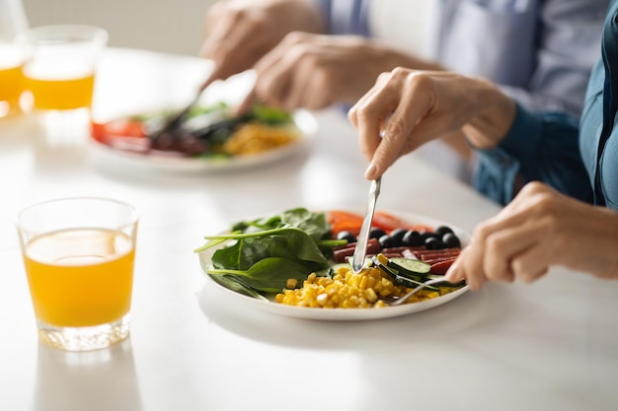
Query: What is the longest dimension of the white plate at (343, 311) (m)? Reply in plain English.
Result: At full length, the white plate at (343, 311) measures close to 0.25 m.
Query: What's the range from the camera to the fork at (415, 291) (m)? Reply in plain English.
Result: The fork at (415, 291) has a depth from the camera of 1.31 m.
